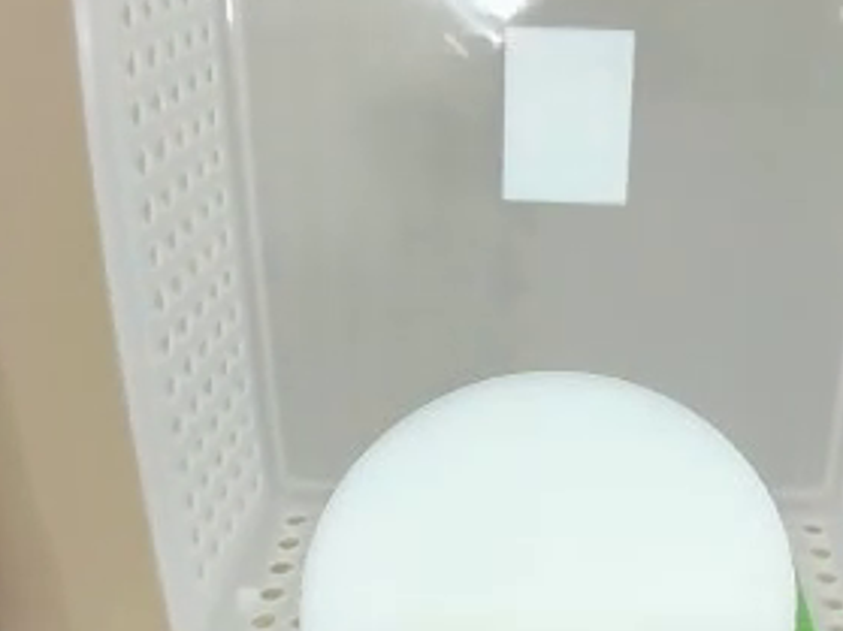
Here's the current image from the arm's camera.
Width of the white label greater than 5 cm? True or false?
False.

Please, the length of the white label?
5.0 cm.

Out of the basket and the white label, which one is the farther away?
The white label.

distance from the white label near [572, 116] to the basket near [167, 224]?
11.4 cm.

